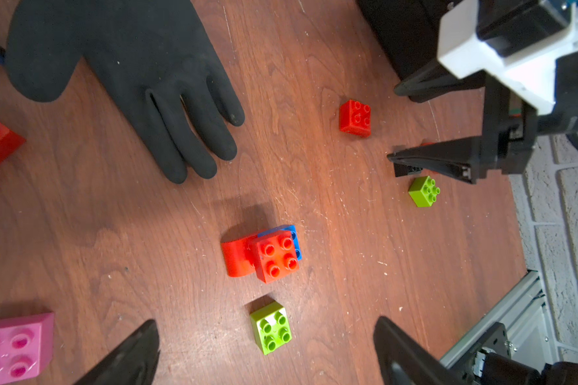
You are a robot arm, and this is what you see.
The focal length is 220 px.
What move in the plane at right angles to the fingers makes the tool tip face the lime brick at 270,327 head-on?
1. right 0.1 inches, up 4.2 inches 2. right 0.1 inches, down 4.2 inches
2.
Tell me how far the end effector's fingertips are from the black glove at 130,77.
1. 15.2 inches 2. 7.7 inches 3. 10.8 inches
2.
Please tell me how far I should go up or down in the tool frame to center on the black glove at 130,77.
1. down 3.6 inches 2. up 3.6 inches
2.
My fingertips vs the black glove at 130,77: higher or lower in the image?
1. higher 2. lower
2.
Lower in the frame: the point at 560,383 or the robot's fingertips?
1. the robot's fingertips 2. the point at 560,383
2.
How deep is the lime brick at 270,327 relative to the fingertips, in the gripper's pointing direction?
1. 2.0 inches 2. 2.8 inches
2.
